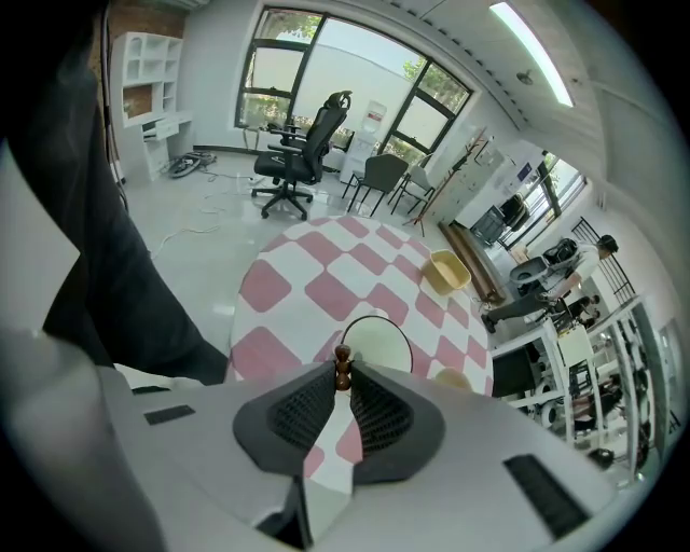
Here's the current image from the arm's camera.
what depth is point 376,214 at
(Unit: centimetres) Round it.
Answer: 219 centimetres
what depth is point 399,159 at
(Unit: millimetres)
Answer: 1293 millimetres
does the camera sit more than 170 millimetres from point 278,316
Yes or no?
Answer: yes
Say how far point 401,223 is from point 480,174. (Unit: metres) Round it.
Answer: 1.82 metres
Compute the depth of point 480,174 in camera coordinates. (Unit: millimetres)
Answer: 2051 millimetres
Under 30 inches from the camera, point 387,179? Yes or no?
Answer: no
